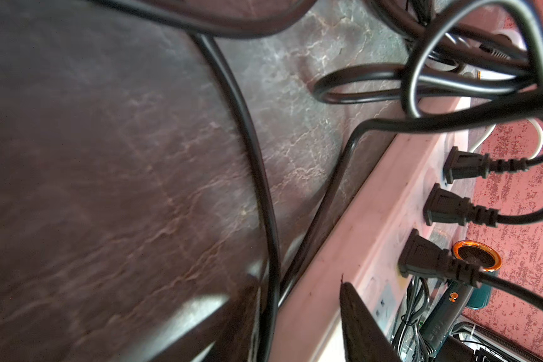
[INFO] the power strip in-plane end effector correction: right 0.029 metres, up 0.006 metres
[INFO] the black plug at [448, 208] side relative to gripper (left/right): right
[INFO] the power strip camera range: 0.106 metres
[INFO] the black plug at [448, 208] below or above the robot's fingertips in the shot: above
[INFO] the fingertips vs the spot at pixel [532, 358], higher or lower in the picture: higher
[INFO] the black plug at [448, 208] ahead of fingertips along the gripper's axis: 0.057 metres
